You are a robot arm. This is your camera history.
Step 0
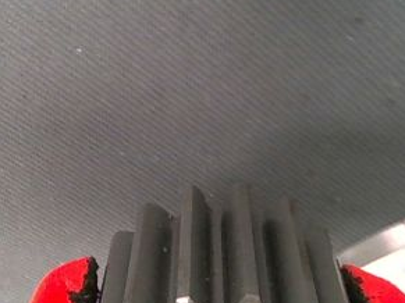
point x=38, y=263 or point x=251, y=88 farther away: point x=38, y=263
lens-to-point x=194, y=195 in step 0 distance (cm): 9.3
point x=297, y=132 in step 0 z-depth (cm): 11.0
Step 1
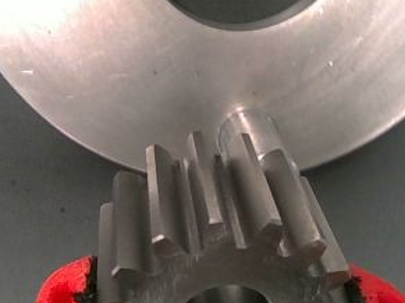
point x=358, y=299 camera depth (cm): 8.6
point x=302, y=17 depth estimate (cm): 13.2
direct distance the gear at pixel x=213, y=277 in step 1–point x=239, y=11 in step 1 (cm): 7.5
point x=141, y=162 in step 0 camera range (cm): 11.3
